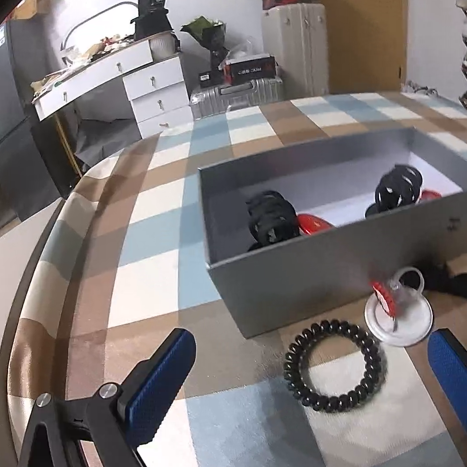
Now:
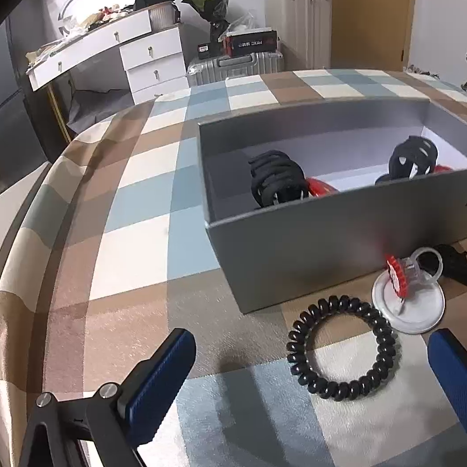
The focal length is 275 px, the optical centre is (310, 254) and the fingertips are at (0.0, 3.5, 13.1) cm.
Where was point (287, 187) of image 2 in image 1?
[280, 225]
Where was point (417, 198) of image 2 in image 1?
[402, 227]
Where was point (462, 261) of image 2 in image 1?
[444, 276]
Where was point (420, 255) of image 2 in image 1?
[402, 275]
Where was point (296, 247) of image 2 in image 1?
[288, 280]
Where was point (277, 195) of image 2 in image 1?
[273, 230]
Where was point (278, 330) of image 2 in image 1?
[276, 352]
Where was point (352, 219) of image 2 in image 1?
[342, 250]
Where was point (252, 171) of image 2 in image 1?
[249, 210]
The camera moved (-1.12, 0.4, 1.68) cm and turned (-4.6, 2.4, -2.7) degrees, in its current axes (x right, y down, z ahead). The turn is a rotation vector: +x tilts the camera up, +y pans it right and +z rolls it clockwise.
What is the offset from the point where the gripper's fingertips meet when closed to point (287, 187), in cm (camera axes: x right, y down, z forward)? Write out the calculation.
Match in image 1: (280, 225)
Lens distortion: small
Without the rotation = (280, 225) rotated by (4.6, -2.4, 2.7) degrees = (270, 201)
Shift in x = 270 - 287 = -17 px
Pixels from centre = 270 - 310 = -40 px
Depth = (focal length × move right - pixels from centre × move ahead) / shift = (275 × (-1.12) - (-40) × 1.68) / (-17) = (-308 - (-67.2)) / (-17) = -240.8 / (-17) = 14.2 cm
Right of the camera ≈ -1.3 cm
Down from the camera ≈ -3.6 cm
Offset = (right, down, depth) - fingertips = (-1.3, -3.6, 14.2) - (0.0, 3.5, 13.1) = (-1.3, -7.1, 1.1) cm
Would closing now pinch that exact spot? no
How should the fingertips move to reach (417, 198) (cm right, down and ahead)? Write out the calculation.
Match in image 1: (402, 227)
Lens distortion: too large to triangulate
Depth ≈ 11.7 cm
Right of the camera ≈ 4.9 cm
Down from the camera ≈ -2.6 cm
Offset = (right, down, depth) - fingertips = (4.9, -2.6, 11.7) - (0.0, 3.5, 13.1) = (4.9, -6.1, -1.4) cm
Would closing now pinch that exact spot? no
